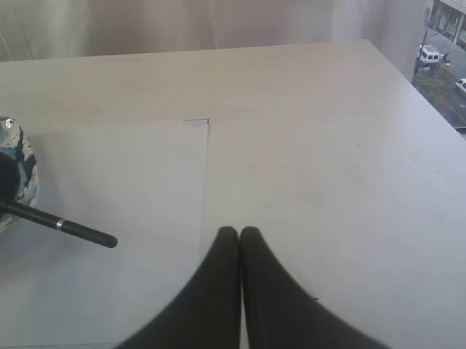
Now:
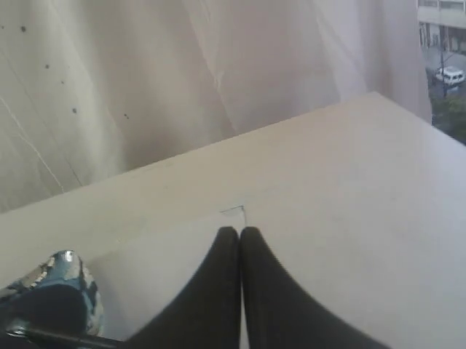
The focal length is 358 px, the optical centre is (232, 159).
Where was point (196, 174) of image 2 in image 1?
[165, 77]
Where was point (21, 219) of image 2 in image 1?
out of view
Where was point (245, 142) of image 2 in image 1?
[224, 58]
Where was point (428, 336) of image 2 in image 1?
[360, 269]
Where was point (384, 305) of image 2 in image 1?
[325, 235]
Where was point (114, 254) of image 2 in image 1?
[60, 135]
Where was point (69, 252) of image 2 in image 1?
[10, 120]
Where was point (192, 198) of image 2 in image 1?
[156, 99]
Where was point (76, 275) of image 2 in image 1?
[14, 145]
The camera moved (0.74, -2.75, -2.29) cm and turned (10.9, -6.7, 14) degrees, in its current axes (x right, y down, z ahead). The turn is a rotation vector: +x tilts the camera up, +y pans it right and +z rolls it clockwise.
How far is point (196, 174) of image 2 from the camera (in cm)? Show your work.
Same point in image 1: (165, 77)
Lens distortion: small
Without the rotation = (165, 77) rotated by (-10.9, 6.7, -14) degrees = (199, 159)
Disparity in y = 159 - 174 = -15 px
Pixels from centre = 159 - 159 = 0 px
Depth = (focal length · move down - pixels from centre · move ahead) / disparity = (358 · (-2.75) - 0 · (-2.29)) / (-15) = (-984.5 - 0) / (-15) = -984.5 / (-15) = 65.6 cm
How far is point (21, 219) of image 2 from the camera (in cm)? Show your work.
Same point in image 1: out of view, so can't triangulate
Estimated depth ≈ 75.2 cm
